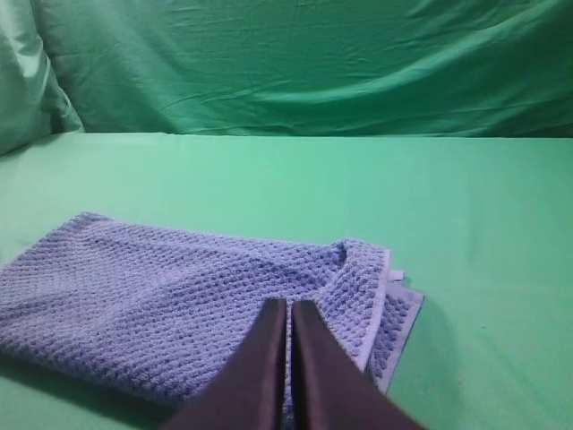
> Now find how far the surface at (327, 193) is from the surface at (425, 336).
Estimated: 28.3 cm.
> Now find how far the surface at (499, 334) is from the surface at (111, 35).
Estimated: 87.5 cm.
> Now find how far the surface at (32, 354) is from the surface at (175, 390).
Estimated: 13.7 cm.
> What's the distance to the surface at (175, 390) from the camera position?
It's roughly 35.3 cm from the lens.
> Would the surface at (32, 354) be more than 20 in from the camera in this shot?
nope
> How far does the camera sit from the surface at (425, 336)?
The surface at (425, 336) sits about 41.0 cm away.
